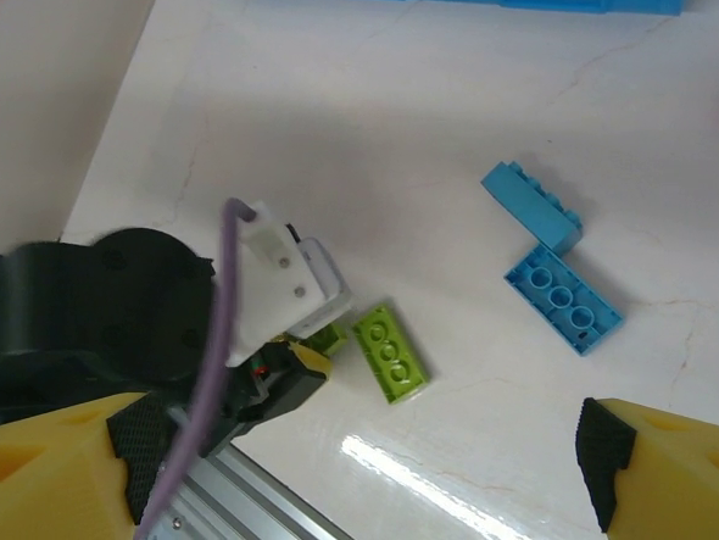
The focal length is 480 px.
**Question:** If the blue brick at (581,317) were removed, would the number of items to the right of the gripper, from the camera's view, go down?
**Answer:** yes

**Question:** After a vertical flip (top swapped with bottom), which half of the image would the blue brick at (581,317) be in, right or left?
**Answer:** right

